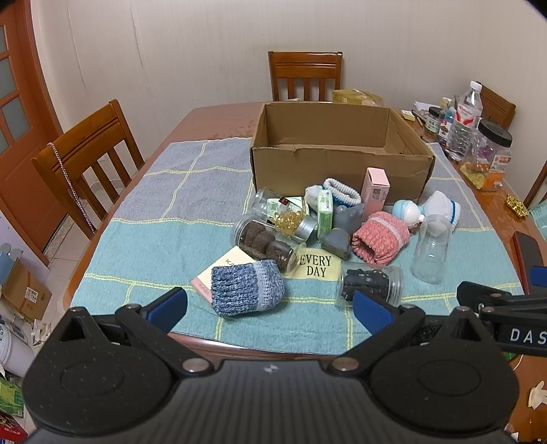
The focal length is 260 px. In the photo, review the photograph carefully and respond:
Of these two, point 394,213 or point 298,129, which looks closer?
point 394,213

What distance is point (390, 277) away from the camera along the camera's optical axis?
26.4cm

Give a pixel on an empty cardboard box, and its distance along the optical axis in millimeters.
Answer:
(342,164), 357 millimeters

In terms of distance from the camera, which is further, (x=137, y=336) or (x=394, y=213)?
(x=394, y=213)

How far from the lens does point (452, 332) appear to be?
0.220ft

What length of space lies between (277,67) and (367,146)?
90.0cm

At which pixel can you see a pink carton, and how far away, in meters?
(376, 188), 0.336 meters

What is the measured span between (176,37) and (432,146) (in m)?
1.376

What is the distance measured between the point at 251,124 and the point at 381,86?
997 millimetres

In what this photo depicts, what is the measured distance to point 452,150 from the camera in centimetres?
53.0

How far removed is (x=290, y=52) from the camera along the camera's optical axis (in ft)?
3.576

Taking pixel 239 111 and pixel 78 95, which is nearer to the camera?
pixel 239 111

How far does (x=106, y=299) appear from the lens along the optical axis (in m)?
0.310

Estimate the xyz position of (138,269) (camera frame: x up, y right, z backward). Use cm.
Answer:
(-6.1, -20.2, -34.8)

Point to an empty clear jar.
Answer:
[430,249]

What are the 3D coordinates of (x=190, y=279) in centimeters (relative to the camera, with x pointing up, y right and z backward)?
(-6.8, -10.9, -33.2)

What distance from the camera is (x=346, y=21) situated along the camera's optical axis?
95.0cm

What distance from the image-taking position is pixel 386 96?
4.044ft

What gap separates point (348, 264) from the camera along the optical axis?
31.3 centimetres

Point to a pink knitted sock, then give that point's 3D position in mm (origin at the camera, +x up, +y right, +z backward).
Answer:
(379, 237), at (-10, 147, -323)

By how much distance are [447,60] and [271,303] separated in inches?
64.61

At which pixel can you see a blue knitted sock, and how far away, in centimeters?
(246,290), 26.8 centimeters
